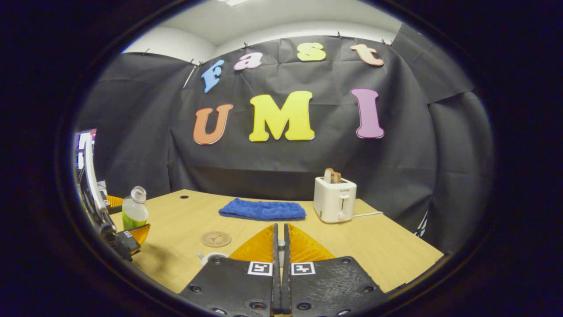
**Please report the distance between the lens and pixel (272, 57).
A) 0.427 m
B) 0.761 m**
B

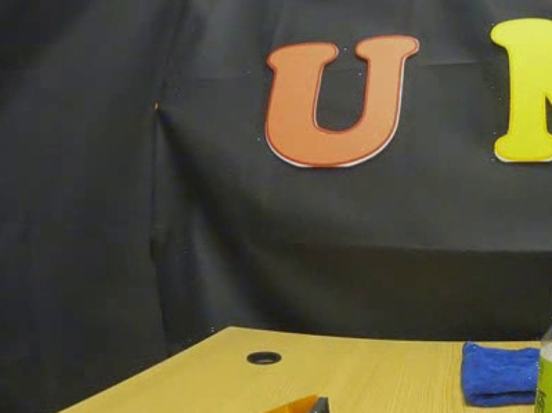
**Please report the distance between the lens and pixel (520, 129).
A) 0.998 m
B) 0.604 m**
B

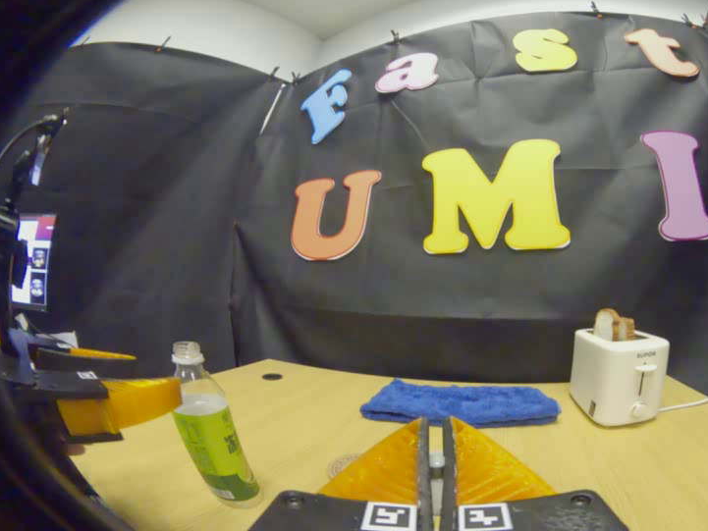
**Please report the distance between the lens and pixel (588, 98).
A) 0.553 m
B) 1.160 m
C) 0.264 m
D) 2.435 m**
A

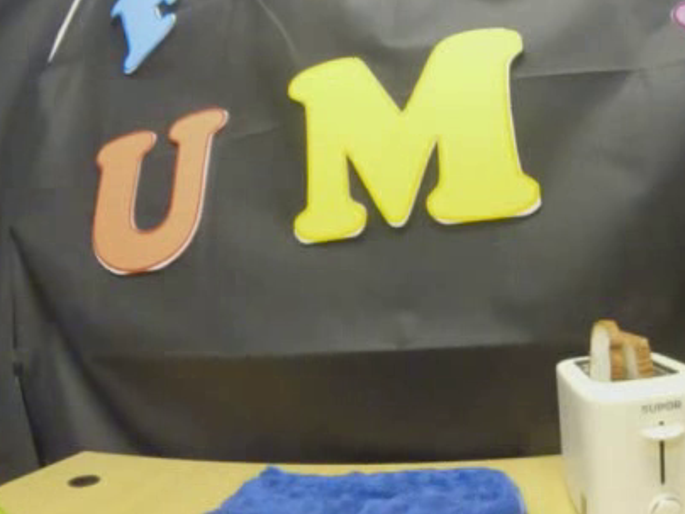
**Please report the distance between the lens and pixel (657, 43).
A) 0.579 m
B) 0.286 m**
A

